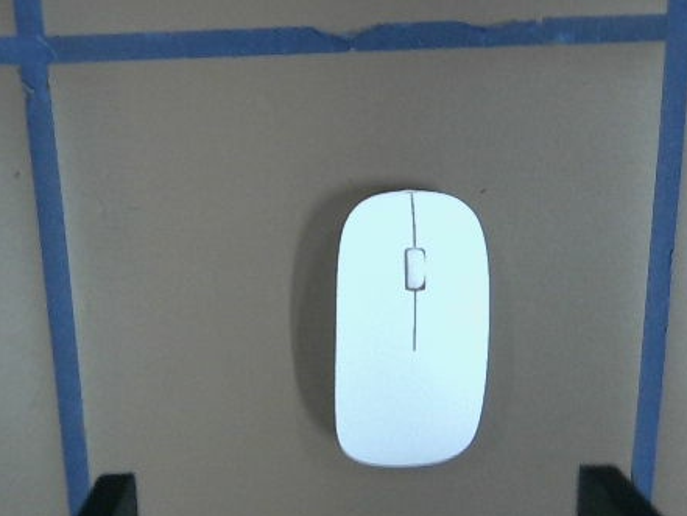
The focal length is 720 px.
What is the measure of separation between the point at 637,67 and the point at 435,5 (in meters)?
0.081

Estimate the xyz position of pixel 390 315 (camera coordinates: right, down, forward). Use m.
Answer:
(0.017, 0.021, 0.271)

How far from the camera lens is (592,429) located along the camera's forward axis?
0.316 m

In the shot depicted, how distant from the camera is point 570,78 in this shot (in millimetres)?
273

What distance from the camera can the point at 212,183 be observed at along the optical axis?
273 millimetres

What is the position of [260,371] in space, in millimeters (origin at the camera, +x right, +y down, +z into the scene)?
(-34, 47, 297)

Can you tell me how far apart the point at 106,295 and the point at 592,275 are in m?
0.195

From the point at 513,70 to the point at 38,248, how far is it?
19.4 centimetres

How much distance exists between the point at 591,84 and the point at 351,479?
0.188 metres

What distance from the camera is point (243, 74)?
26.3 cm

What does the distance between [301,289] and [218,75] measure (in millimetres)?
89

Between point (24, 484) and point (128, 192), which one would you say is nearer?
point (128, 192)

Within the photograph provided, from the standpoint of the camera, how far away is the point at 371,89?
268mm

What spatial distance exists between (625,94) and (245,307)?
0.552ft

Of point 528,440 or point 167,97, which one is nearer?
point 167,97

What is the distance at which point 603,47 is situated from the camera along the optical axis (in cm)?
27.1

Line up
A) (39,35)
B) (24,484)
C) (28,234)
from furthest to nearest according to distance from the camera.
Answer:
(24,484), (28,234), (39,35)

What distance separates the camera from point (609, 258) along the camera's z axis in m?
0.295

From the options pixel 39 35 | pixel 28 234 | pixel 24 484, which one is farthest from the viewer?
pixel 24 484

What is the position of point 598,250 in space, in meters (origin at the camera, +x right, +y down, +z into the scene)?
(0.102, -0.003, 0.293)

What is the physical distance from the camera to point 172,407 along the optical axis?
29.8 cm

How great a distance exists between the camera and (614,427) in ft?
1.038

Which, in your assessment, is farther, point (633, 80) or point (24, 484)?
point (24, 484)
